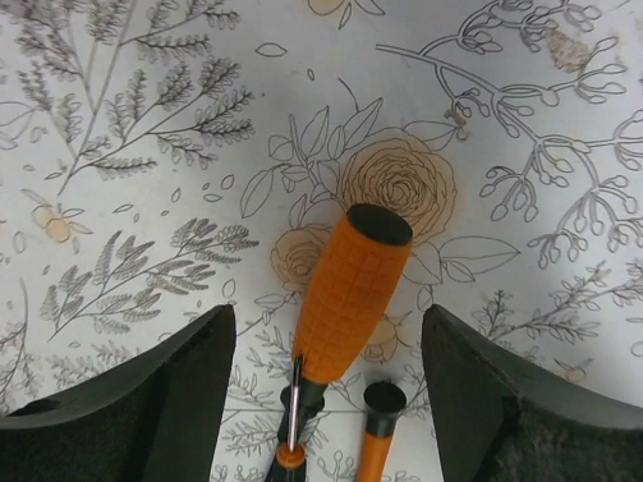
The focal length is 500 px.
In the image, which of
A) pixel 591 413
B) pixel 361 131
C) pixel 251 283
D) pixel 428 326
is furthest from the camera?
pixel 251 283

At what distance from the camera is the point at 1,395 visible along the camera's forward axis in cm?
24.4

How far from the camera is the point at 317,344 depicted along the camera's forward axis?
0.537 feet

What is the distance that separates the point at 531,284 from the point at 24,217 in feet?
0.644

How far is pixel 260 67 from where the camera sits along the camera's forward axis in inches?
6.42

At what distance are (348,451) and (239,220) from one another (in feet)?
0.354

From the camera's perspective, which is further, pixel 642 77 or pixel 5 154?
pixel 5 154

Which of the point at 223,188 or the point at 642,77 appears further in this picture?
the point at 223,188

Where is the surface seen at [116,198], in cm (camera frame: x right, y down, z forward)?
(-7.8, -1.6, 19.2)

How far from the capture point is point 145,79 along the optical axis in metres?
0.173

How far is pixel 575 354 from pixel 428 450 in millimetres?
70

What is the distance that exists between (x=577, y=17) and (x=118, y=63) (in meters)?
0.145

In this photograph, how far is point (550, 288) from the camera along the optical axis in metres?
0.166

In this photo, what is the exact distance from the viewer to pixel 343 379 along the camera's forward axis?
0.643ft

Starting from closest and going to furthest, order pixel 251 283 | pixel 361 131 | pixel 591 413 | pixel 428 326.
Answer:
pixel 591 413
pixel 428 326
pixel 361 131
pixel 251 283

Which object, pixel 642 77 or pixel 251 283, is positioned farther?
pixel 251 283

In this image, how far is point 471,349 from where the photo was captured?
0.340 feet

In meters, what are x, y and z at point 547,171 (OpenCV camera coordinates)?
(0.070, -0.021, 0.154)

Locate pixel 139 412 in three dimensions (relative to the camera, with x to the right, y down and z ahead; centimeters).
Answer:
(-2.8, 2.7, 7.7)

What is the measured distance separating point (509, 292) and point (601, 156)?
52 mm

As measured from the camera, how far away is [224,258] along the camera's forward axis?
0.190 metres

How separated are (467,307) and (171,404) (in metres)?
0.115

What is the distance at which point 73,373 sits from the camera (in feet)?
0.748
